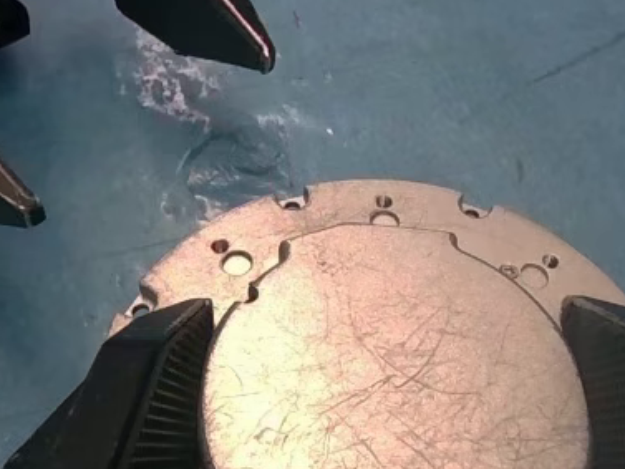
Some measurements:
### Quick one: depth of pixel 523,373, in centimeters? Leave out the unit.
9.6

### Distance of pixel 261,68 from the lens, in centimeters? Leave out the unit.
15.7

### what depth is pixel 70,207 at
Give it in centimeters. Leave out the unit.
17.6

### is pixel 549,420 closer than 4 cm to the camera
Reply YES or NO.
NO.

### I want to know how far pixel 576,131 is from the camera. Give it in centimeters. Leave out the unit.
19.1

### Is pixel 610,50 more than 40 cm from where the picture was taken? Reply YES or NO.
NO.

